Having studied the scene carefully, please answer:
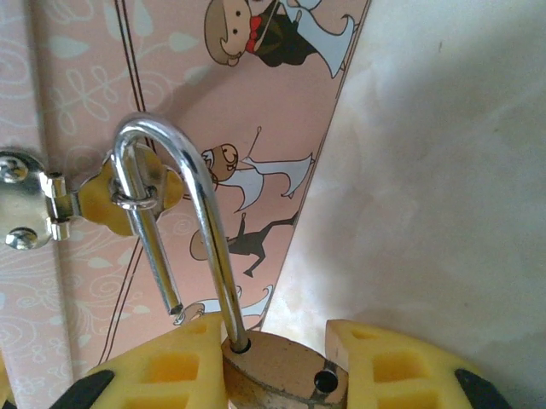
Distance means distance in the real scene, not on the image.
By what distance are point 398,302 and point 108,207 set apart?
0.081 m

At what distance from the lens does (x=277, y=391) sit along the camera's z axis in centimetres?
7.3

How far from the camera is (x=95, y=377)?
62 millimetres

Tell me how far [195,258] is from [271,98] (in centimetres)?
5.7

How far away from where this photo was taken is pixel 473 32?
0.065 metres

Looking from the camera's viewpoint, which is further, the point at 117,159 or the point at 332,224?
the point at 332,224

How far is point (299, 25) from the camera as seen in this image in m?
0.087

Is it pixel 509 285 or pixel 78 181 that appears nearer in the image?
pixel 509 285

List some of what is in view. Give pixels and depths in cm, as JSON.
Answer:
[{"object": "small brass padlock", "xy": [283, 375], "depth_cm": 7.8}, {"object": "metal hasp", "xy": [51, 200], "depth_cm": 8.8}]

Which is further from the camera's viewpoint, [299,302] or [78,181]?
[299,302]

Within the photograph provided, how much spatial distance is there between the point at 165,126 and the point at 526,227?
7.2cm

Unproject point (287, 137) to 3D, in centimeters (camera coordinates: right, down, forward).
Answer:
(0.4, -2.1, 10.2)

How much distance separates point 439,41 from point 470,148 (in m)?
0.024

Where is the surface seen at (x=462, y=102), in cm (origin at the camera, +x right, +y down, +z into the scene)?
(3.9, -2.1, 6.8)

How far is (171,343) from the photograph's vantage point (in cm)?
7.4

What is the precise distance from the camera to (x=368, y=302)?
9.4cm

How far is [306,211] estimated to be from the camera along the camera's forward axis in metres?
0.114

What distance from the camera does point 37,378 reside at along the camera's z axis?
0.374 ft
